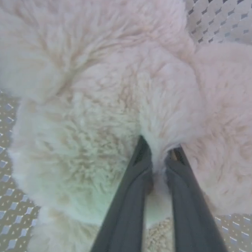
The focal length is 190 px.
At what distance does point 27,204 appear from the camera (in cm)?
20.2

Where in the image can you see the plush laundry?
[93,105]

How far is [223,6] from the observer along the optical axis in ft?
0.47

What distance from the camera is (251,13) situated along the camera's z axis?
13.8 cm

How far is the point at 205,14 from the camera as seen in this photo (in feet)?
0.50
